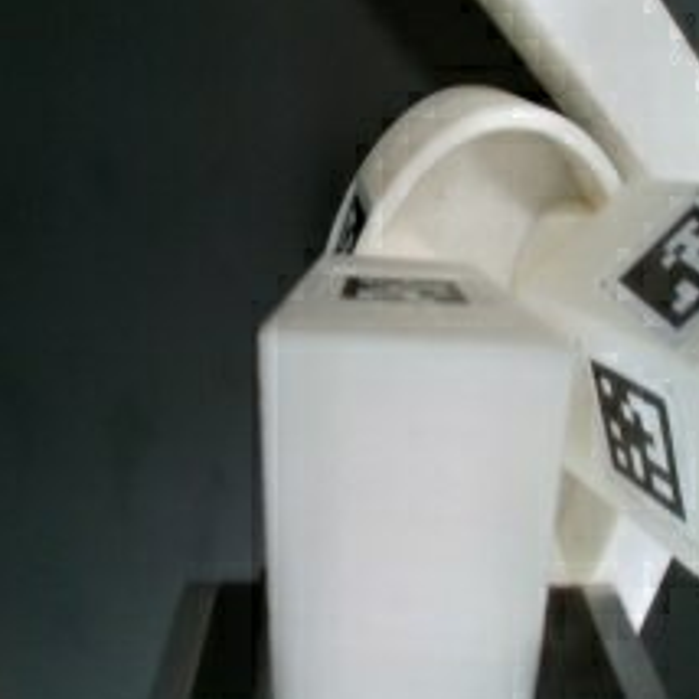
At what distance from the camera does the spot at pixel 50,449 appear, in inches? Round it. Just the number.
6
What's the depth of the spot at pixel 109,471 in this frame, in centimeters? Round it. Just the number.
17
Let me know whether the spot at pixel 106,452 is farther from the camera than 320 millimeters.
No.
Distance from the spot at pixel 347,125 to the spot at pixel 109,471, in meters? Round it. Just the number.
0.10
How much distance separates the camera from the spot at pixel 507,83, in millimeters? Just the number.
159
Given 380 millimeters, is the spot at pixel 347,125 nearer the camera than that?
Yes.
